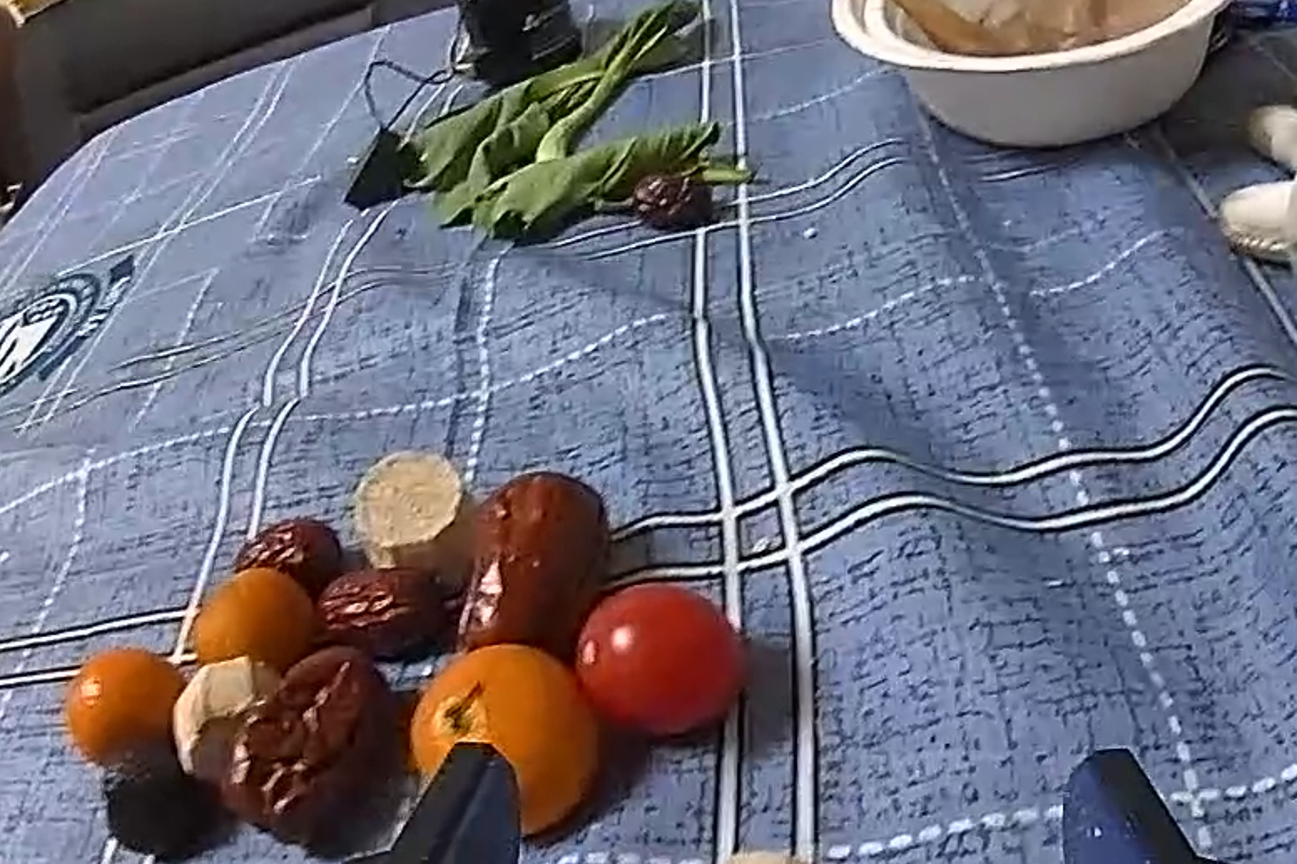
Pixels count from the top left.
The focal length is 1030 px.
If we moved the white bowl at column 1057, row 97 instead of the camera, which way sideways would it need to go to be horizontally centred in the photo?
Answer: left
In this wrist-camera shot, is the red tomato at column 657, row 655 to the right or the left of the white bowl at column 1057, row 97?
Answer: left
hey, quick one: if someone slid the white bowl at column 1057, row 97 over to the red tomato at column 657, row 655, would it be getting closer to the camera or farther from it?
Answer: closer
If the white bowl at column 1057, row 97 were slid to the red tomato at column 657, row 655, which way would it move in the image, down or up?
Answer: down
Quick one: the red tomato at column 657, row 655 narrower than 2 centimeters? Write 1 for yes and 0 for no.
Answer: 0
